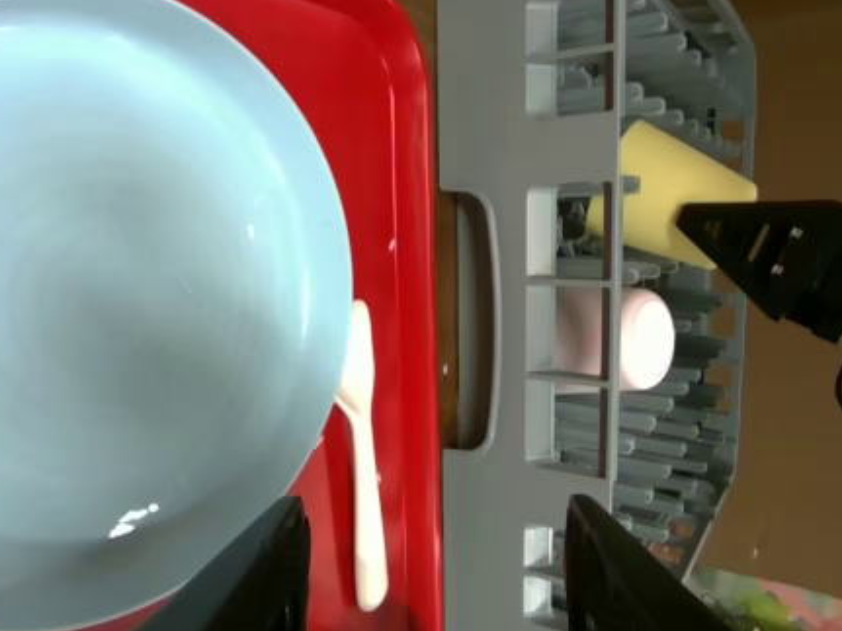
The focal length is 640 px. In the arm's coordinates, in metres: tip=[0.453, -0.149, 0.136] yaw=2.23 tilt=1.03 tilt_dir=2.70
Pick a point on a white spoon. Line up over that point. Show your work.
White spoon: pixel (360, 366)
Going straight down, the gripper lands at: (11, 403)
Error right in the picture ≈ 0.140 m
Error up in the picture ≈ -0.005 m, after correcting for the viewing angle (in raw pixels, the point is above the landing spot)
Picture right, in the arm's axes = (cos(yaw), sin(yaw)) = (cos(2.23), sin(2.23)) = (-0.612, 0.790)
Picture up, in the arm's axes = (-sin(yaw), cos(yaw)) = (-0.790, -0.612)
Move = error right × picture right + error up × picture up = 0.140 × (-0.612, 0.790) + (-0.005) × (-0.790, -0.612) = (-0.082, 0.114) m
Goal = tip + move = (0.453, -0.149) + (-0.082, 0.114) = (0.371, -0.035) m
Length of the move = √((-0.082)² + 0.114²) = 0.140 m
Lined up already (within 0.02 m)? 0.140 ≥ 0.02, so no
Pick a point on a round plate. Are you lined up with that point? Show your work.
Round plate: pixel (83, 249)
Going straight down, the gripper lands at: (11, 403)
Error right in the picture ≈ 0.020 m
Error up in the picture ≈ 0.044 m
Picture right, in the arm's axes = (cos(yaw), sin(yaw)) = (cos(2.23), sin(2.23)) = (-0.612, 0.790)
Picture up, in the arm's axes = (-sin(yaw), cos(yaw)) = (-0.790, -0.612)
Move = error right × picture right + error up × picture up = 0.020 × (-0.612, 0.790) + 0.044 × (-0.790, -0.612) = (-0.047, -0.011) m
Goal = tip + move = (0.453, -0.149) + (-0.047, -0.011) = (0.406, -0.160) m
Length of the move = √((-0.047)² + (-0.011)²) = 0.048 m
Lined up (within 0.02 m)? 0.048 ≥ 0.02, so no
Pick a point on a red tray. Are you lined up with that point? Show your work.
Red tray: pixel (321, 24)
Going straight down, the gripper lands at: (11, 403)
Error right in the picture ≈ 0.122 m
Error up in the picture ≈ 0.143 m
Picture right, in the arm's axes = (cos(yaw), sin(yaw)) = (cos(2.23), sin(2.23)) = (-0.612, 0.790)
Picture up, in the arm's axes = (-sin(yaw), cos(yaw)) = (-0.790, -0.612)
Move = error right × picture right + error up × picture up = 0.122 × (-0.612, 0.790) + 0.143 × (-0.790, -0.612) = (-0.188, 0.009) m
Goal = tip + move = (0.453, -0.149) + (-0.188, 0.009) = (0.265, -0.140) m
Length of the move = √((-0.188)² + 0.009²) = 0.188 m
Lined up (within 0.02 m)? 0.188 ≥ 0.02, so no
